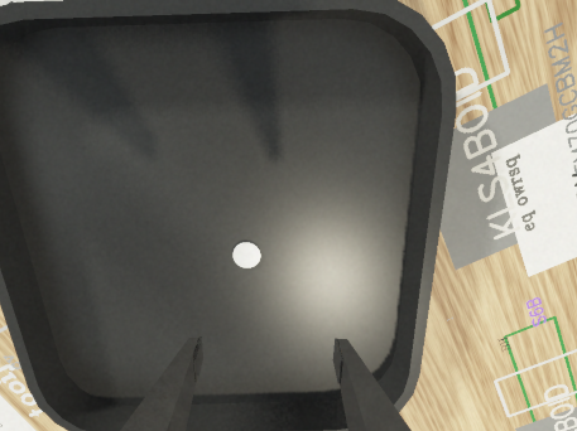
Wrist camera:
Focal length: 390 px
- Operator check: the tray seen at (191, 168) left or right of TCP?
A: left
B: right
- A: left
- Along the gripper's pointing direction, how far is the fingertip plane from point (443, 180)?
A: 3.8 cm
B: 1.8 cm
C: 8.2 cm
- C: 8.2 cm
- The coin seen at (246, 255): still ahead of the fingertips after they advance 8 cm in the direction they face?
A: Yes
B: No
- A: Yes
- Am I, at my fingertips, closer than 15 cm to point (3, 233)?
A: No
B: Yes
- A: No
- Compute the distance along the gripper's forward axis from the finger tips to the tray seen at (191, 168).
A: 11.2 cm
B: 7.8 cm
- A: 11.2 cm
